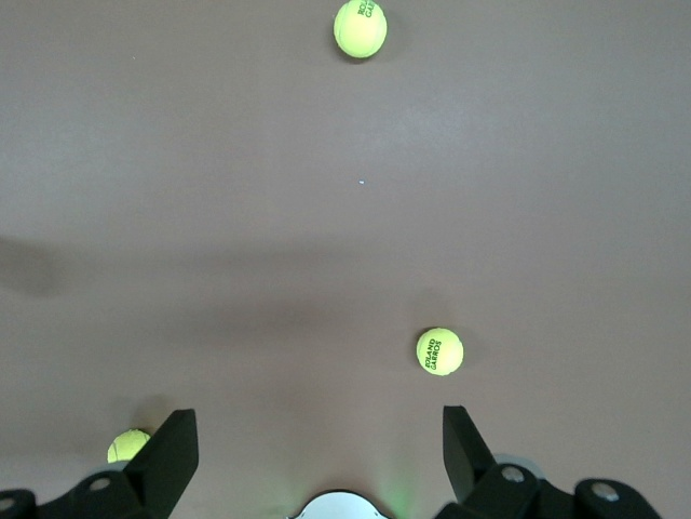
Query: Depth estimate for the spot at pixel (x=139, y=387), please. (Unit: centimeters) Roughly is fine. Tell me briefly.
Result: The camera is 69 cm from the spot at pixel (x=139, y=387).
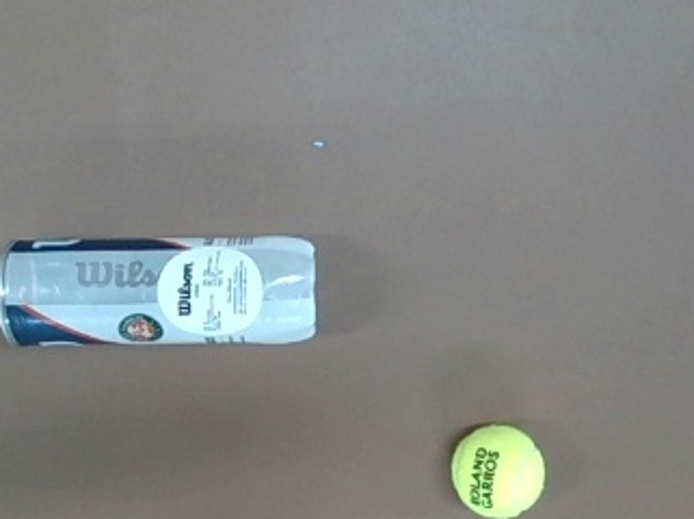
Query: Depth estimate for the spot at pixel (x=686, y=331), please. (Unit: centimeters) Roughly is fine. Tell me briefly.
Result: The camera is 64 cm from the spot at pixel (x=686, y=331).
